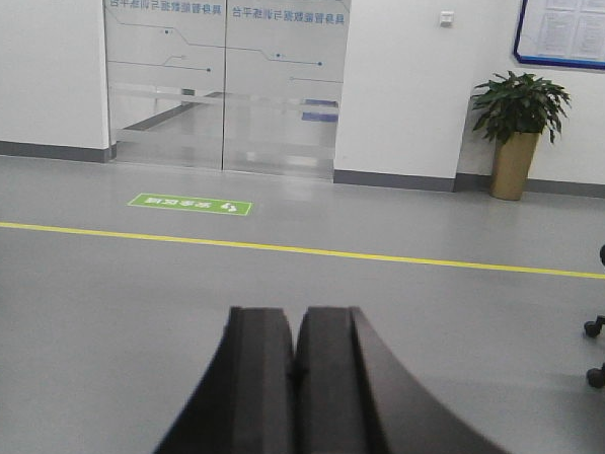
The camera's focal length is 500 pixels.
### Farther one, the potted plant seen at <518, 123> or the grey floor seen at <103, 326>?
The potted plant

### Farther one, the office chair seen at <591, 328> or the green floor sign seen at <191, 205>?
The green floor sign

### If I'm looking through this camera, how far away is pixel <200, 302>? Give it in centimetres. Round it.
201 centimetres

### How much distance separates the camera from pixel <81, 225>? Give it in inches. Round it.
105 inches

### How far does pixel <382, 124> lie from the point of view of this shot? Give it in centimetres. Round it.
378 centimetres

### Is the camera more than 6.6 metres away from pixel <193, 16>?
No

